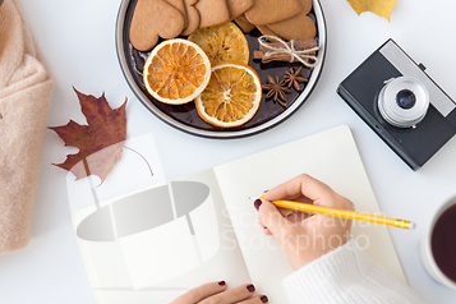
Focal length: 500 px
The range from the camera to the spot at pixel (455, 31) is 51.3 cm.
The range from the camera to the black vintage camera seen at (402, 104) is 47.0 cm.
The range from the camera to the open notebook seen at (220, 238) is 48.4 cm.
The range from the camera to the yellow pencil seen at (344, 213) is 43.0 cm.
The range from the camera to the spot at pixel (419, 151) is 48.2 cm.
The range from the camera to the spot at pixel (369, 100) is 48.5 cm.
